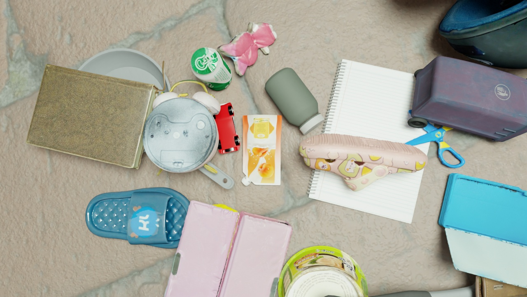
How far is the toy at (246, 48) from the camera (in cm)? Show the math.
Edge pixels: (232, 59), (272, 26)
True size across the view ≈ 9.2 cm
Apparent size = √((272 - 232)² + (59 - 26)²) = 52 px
Focal length ≈ 380 px
Depth = focal length × true size / apparent size = 380 × 9.2 / 52 = 67.2 cm
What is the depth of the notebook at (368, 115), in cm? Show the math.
Edge pixels: (391, 69), (358, 210)
True size across the view ≈ 24.7 cm
Apparent size = √((391 - 358)² + (210 - 69)²) = 145 px
Depth = focal length × true size / apparent size = 380 × 24.7 / 145 = 64.7 cm
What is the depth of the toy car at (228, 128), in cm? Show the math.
Edge pixels: (221, 105), (231, 152)
True size across the view ≈ 8.5 cm
Apparent size = √((231 - 221)² + (152 - 105)²) = 48 px
Depth = focal length × true size / apparent size = 380 × 8.5 / 48 = 67.3 cm
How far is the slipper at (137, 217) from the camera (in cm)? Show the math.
Edge pixels: (87, 207), (185, 219)
True size across the view ≈ 17.0 cm
Apparent size = √((185 - 87)² + (219 - 207)²) = 99 px
Depth = focal length × true size / apparent size = 380 × 17.0 / 99 = 65.3 cm
